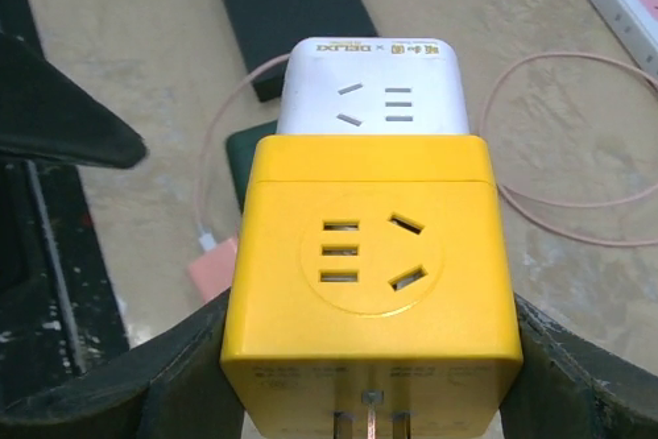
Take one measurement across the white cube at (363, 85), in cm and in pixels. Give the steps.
Actual span ≈ 5.3 cm
Opposite edges: (285, 85), (462, 85)
Apparent span = 462 − 285 = 177 px
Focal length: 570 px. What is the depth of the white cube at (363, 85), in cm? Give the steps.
Depth = focal length × actual span ÷ apparent span = 570 × 5.3 ÷ 177 = 17.1 cm
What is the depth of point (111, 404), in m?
0.071
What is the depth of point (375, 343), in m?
0.108
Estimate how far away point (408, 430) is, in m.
0.127
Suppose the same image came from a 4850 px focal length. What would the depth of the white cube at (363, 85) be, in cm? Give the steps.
Depth = focal length × actual span ÷ apparent span = 4850 × 5.3 ÷ 177 = 145.2 cm
